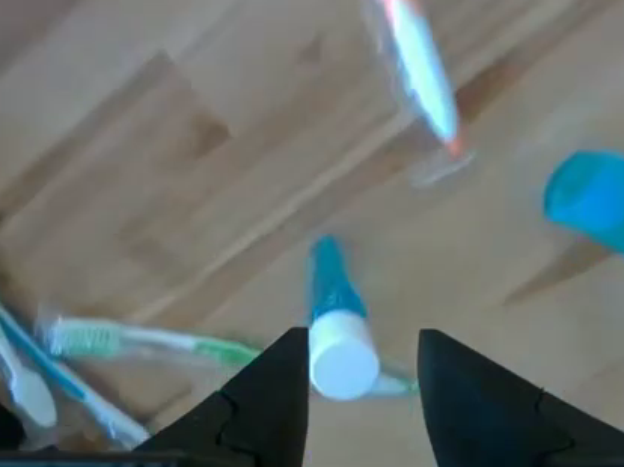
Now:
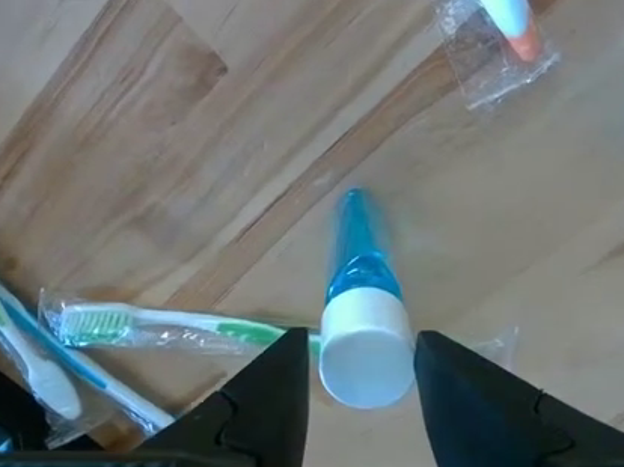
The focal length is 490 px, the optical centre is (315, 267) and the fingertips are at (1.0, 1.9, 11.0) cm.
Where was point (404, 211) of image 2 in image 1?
[362, 257]
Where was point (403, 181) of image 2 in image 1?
[362, 234]
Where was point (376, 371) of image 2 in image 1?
[355, 371]
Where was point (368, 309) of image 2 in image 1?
[348, 325]
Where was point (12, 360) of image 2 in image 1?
out of view
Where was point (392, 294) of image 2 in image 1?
[363, 317]
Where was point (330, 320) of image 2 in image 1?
[318, 332]
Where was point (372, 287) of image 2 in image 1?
[348, 309]
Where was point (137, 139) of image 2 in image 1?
[145, 183]
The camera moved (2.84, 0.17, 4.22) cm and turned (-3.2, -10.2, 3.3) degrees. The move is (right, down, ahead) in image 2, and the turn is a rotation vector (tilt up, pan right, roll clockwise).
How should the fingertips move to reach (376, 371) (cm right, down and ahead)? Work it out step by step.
In image 1: (355, 371)
Lens distortion: small
Corrected for the turn = (355, 371) rotated by (3.2, 10.2, -3.3) degrees = (450, 340)
Disparity in x = 450 − 376 = 74 px
Pixels from centre = 450 − 315 = 135 px
Depth = (focal length × move right − pixels from centre × move ahead) ÷ disparity = (490 × 2.84 − 135 × 4.22) ÷ 74 = (1391.6 − 569.7) ÷ 74 = 821.9 ÷ 74 = 11.1 cm
Right of the camera = (x − centre x) × depth ÷ focal length = (376 − 315) × 11.1 ÷ 490 = 1.4 cm
Down from the camera = (y − centre y) × depth ÷ focal length = (371 − 267) × 11.1 ÷ 490 = 2.4 cm
From the fingertips = (right, down, depth) − fingertips = (1.4, 2.4, 11.1) − (1.0, 1.9, 11.0) = (0.4, 0.5, 0.1) cm
If I closed now, would that point be between the fingertips? yes
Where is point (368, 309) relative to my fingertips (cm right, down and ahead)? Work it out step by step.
In image 1: (348, 325)
Lens distortion: small
Corrected for the turn = (348, 325) rotated by (3.2, 10.2, -3.3) degrees = (440, 294)
Disparity in x = 440 − 368 = 72 px
Pixels from centre = 440 − 315 = 125 px
Depth = (focal length × move right − pixels from centre × move ahead) ÷ disparity = (490 × 2.84 − 125 × 4.22) ÷ 72 = (1391.6 − 527.5) ÷ 72 = 864.1 ÷ 72 = 12.0 cm
Right of the camera = (x − centre x) × depth ÷ focal length = (368 − 315) × 12.0 ÷ 490 = 1.3 cm
Down from the camera = (y − centre y) × depth ÷ focal length = (309 − 267) × 12.0 ÷ 490 = 1.0 cm
From the fingertips = (right, down, depth) − fingertips = (1.3, 1.0, 12.0) − (1.0, 1.9, 11.0) = (0.3, -0.9, 1.0) cm
If I closed now, would that point be between the fingertips? maybe
